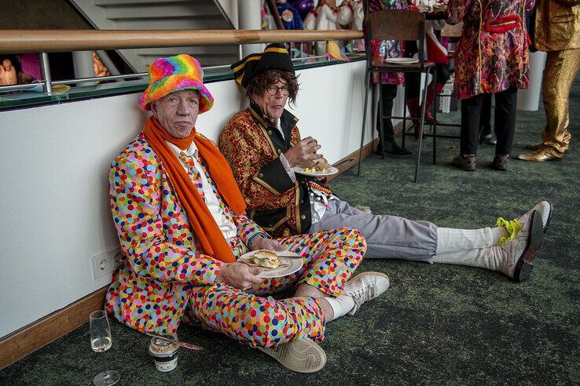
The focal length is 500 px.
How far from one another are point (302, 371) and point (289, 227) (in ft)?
2.57

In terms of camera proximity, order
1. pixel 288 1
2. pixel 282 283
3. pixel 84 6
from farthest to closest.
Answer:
pixel 288 1 → pixel 84 6 → pixel 282 283

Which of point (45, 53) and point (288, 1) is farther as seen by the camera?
point (288, 1)

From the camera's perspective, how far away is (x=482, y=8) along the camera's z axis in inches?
133

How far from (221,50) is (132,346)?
4130mm

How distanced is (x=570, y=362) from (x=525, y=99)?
18.2 ft

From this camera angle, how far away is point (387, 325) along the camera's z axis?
1841 millimetres

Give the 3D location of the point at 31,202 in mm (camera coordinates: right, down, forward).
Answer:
(-813, 28, 1572)

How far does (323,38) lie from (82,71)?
10.1ft

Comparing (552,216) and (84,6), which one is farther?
(84,6)

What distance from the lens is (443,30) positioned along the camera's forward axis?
5.33m

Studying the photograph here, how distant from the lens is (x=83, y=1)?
5.15m

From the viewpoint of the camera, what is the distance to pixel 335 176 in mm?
3709

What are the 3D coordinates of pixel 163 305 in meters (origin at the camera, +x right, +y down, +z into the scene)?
(-0.45, 0.40, 1.76)

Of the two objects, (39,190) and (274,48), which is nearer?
(39,190)

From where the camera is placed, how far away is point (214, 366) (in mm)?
1605

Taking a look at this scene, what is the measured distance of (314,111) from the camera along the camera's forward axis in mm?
3270

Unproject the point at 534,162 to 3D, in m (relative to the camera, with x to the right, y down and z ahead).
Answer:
(2.00, -0.25, 4.09)

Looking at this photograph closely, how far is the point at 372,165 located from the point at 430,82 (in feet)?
5.00

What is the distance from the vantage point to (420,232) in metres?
2.28

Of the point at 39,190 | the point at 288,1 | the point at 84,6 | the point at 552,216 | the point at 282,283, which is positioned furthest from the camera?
the point at 288,1

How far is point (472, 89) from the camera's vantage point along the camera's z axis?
3557 millimetres

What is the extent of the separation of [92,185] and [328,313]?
0.95 meters
